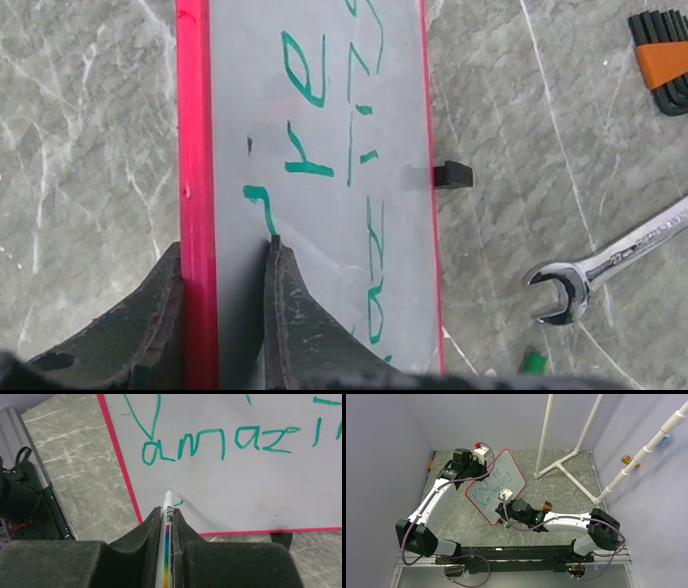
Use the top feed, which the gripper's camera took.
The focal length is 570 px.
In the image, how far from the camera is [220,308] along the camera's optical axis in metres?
0.116

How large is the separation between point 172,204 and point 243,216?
24.6cm

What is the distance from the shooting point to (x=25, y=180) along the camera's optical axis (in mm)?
339

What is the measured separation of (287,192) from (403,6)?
0.205 metres

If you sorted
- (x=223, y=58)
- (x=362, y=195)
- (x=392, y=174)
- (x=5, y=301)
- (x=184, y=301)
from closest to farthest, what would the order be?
(x=184, y=301)
(x=223, y=58)
(x=362, y=195)
(x=392, y=174)
(x=5, y=301)

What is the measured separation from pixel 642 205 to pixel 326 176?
32.5 cm

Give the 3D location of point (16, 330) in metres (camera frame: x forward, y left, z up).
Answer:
(0.331, 0.207, -0.086)

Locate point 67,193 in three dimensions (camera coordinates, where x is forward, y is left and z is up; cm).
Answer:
(34.5, 17.9, 0.1)

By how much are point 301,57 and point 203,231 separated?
3.11 inches

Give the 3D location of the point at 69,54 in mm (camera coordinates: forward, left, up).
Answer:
(351, 182, 93)

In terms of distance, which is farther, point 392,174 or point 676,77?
point 676,77

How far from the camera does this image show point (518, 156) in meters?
0.415

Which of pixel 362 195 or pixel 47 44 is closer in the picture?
pixel 362 195

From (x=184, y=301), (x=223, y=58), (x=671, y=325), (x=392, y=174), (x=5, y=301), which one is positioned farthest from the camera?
(x=671, y=325)

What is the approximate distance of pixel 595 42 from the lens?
435mm

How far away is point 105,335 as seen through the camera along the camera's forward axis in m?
0.082

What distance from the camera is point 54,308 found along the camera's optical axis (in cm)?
33.8

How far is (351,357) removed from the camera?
0.261 feet

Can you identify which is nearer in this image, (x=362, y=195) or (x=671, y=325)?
(x=362, y=195)

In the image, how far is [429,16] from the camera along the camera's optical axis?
40.9 centimetres

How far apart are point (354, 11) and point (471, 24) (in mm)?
206

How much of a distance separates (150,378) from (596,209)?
40.8 centimetres

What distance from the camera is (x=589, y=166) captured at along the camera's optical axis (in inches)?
16.77
